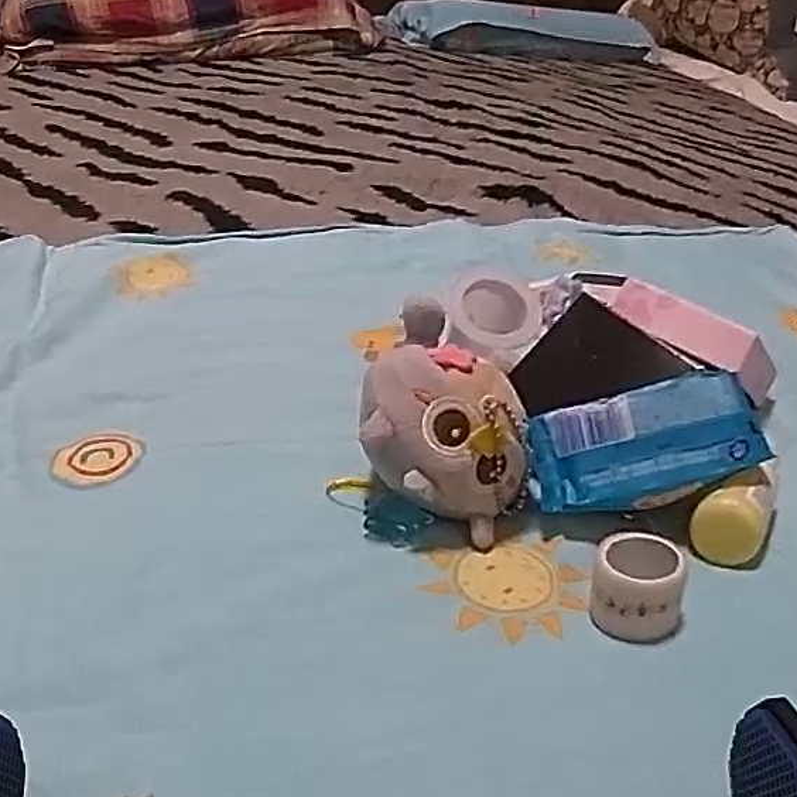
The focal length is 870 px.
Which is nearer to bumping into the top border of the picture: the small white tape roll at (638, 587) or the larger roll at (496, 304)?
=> the larger roll
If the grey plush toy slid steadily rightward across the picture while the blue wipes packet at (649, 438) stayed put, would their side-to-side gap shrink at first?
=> yes
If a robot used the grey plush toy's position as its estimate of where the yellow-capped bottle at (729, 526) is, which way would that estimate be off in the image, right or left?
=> left
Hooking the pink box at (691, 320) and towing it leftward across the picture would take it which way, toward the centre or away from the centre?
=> toward the centre
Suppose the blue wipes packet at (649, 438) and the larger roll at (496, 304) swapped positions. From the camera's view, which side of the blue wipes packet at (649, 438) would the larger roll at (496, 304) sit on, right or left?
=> right
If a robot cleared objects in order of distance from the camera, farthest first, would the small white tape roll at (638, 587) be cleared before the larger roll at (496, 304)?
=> no
